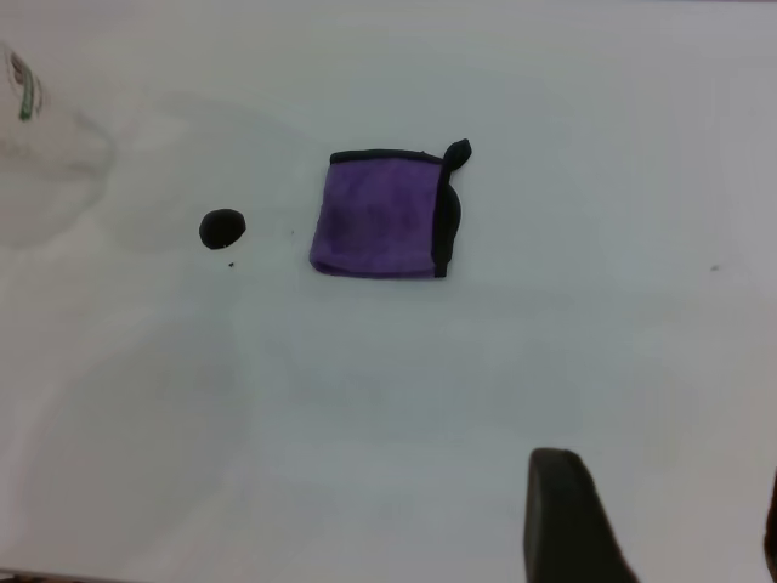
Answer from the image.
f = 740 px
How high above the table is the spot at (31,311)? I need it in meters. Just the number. 0.000
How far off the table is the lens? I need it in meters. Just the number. 0.476
